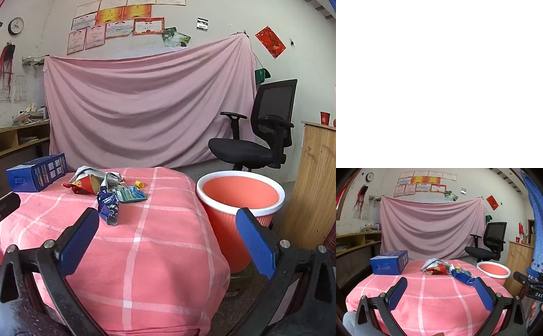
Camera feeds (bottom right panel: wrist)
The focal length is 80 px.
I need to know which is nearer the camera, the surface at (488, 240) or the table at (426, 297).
the table at (426, 297)
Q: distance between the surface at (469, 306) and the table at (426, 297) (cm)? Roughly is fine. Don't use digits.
eleven centimetres
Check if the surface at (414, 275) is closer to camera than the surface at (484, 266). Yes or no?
yes
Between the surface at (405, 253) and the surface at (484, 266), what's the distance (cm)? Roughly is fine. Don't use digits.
sixty centimetres
